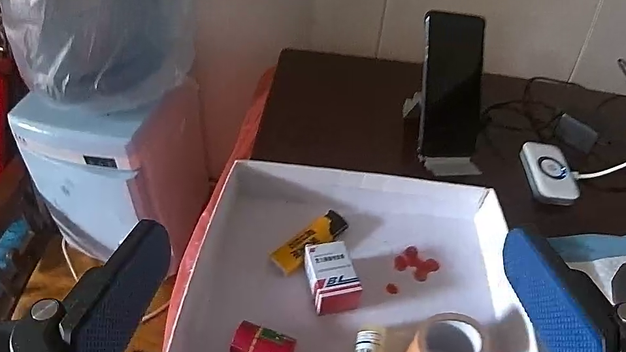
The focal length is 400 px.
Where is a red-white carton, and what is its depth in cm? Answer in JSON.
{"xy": [333, 277], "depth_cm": 28.3}
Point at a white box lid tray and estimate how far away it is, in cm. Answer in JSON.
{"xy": [492, 221], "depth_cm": 34.7}
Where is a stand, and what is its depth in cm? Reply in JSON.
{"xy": [452, 166], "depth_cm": 43.2}
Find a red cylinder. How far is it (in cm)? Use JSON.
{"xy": [263, 347], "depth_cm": 23.5}
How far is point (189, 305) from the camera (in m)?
0.252
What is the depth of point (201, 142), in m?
0.768
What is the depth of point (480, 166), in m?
0.456
